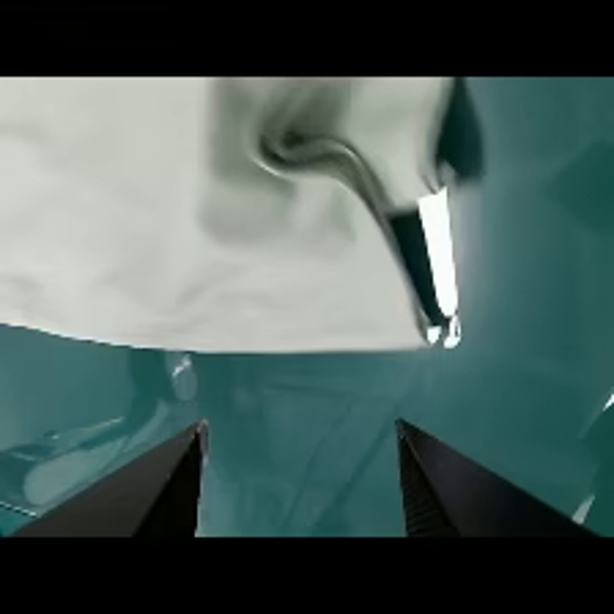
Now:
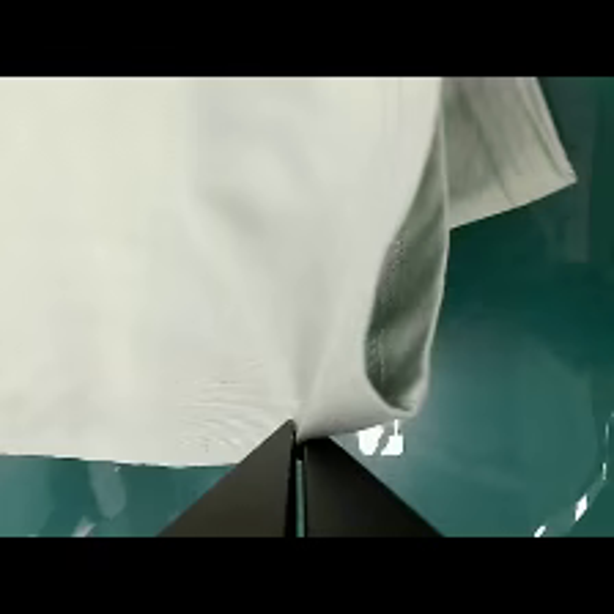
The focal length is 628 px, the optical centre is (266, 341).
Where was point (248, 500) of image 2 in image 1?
on the gripper
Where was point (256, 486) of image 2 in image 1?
on the gripper
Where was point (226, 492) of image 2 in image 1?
on the gripper
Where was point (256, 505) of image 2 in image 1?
on the gripper
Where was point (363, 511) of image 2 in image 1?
on the gripper
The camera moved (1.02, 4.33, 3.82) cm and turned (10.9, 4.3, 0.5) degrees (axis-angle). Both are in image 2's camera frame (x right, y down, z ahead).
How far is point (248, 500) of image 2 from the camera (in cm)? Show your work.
In image 1: it moves with the camera, so can't triangulate
Depth ≈ 11.8 cm
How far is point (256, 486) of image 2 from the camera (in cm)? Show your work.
In image 1: it moves with the camera, so can't triangulate
Depth ≈ 12.4 cm
